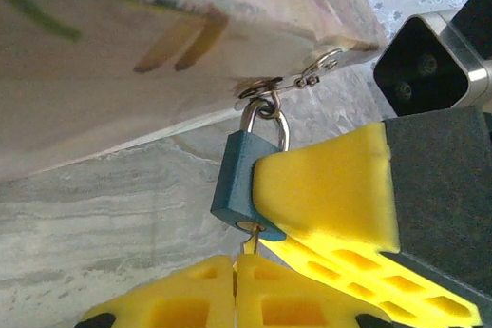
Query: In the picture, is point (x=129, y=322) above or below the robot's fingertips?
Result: below
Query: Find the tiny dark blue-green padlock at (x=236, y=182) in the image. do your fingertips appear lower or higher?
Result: lower
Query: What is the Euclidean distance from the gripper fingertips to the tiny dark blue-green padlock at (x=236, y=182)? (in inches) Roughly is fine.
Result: ~1 inch
